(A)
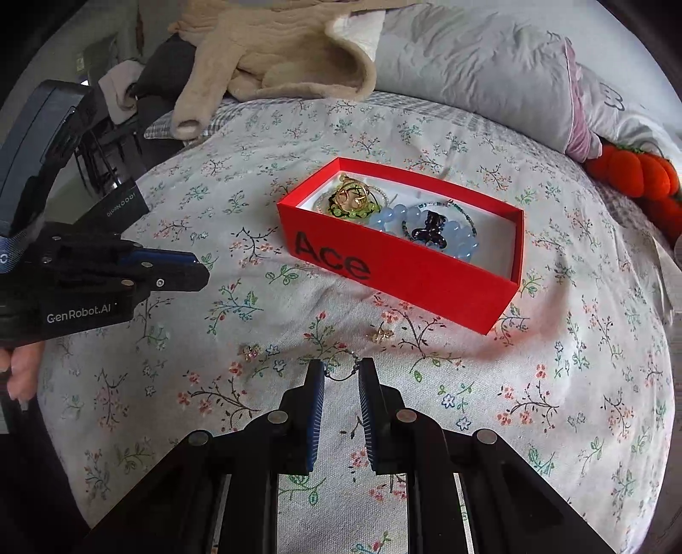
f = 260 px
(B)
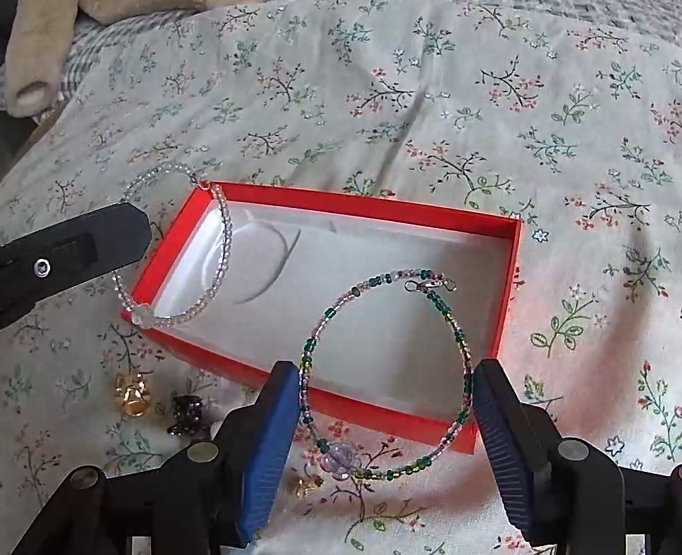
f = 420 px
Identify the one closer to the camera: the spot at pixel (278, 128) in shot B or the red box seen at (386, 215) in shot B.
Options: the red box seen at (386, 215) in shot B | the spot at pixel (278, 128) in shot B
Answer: the red box seen at (386, 215) in shot B
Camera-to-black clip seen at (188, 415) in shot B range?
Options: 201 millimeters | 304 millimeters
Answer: 201 millimeters
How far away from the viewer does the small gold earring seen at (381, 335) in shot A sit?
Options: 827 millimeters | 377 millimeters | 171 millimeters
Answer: 171 millimeters
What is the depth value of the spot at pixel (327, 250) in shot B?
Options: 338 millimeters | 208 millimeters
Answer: 208 millimeters
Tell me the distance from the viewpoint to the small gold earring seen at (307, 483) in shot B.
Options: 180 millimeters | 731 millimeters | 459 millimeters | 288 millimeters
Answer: 180 millimeters
